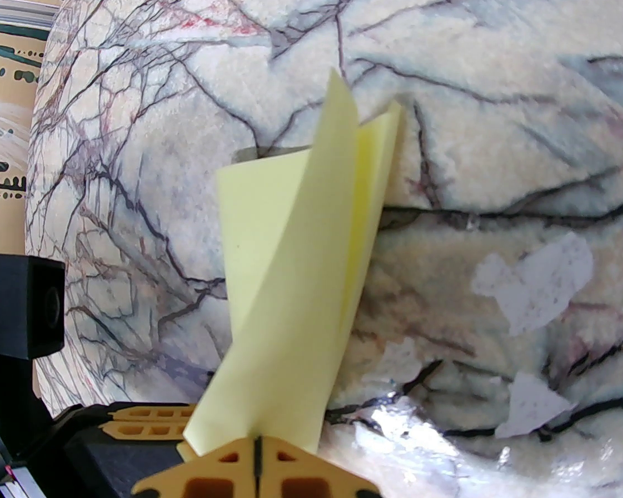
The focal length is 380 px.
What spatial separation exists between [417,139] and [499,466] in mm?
104

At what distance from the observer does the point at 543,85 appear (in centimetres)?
7.9

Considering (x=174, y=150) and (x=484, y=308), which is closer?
(x=484, y=308)

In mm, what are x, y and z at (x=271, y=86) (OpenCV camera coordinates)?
(-14, -64, 136)

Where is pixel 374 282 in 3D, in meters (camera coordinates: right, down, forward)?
(0.020, 0.010, 0.115)

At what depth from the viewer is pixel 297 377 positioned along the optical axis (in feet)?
0.327

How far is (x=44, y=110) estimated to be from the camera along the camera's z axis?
0.363 m

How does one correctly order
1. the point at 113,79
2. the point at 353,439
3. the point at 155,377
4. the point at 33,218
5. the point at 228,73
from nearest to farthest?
the point at 353,439 → the point at 228,73 → the point at 155,377 → the point at 113,79 → the point at 33,218

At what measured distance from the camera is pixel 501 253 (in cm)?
9.1

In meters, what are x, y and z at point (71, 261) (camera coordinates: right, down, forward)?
(-0.211, 0.012, 0.281)

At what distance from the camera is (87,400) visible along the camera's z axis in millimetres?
284

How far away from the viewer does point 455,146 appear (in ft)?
0.318

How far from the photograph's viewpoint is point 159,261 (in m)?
0.186

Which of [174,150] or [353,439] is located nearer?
[353,439]

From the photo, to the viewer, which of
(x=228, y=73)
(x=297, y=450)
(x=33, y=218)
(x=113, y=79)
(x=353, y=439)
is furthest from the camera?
(x=33, y=218)

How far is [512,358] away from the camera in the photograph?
0.290 ft

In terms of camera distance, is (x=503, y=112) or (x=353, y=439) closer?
(x=503, y=112)

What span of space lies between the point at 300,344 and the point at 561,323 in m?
0.073

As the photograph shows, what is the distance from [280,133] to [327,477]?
0.114m

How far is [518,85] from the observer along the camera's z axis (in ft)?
0.274

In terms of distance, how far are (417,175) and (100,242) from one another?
222 mm

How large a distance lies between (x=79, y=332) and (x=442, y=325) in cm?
30.2

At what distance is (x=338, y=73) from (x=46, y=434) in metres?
0.178
